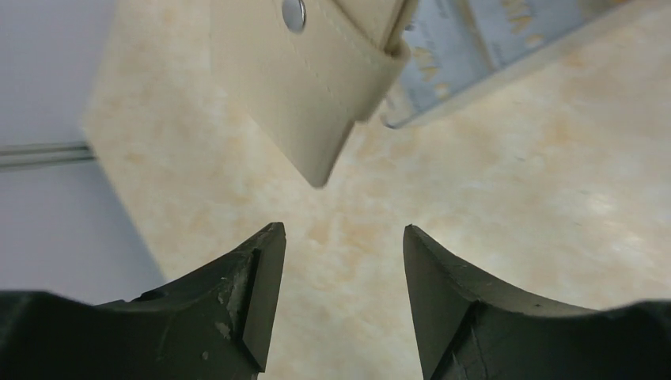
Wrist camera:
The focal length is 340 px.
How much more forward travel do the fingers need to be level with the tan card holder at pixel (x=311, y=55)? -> About 9 millimetres
